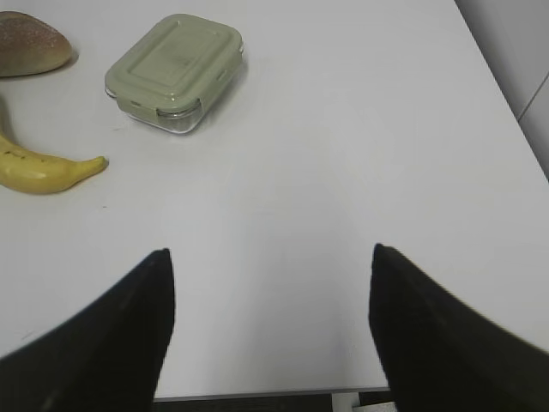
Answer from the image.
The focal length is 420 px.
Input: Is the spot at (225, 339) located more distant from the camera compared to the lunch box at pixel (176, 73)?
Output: no
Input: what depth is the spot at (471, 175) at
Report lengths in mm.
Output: The depth is 424 millimetres.
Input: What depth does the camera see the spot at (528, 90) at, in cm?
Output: The spot at (528, 90) sits about 48.9 centimetres away.
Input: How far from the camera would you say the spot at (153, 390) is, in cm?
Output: Close to 10.3 centimetres.
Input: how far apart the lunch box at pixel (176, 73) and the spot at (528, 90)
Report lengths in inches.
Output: My estimate is 15.6 inches.
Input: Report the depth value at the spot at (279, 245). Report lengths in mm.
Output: Estimated at 378 millimetres.
